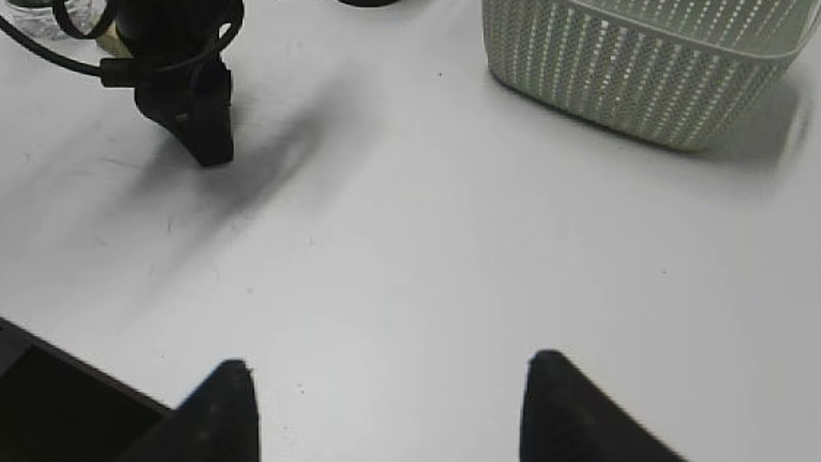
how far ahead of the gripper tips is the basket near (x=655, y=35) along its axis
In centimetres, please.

33.0 centimetres

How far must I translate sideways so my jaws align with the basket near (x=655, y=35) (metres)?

0.158 metres right

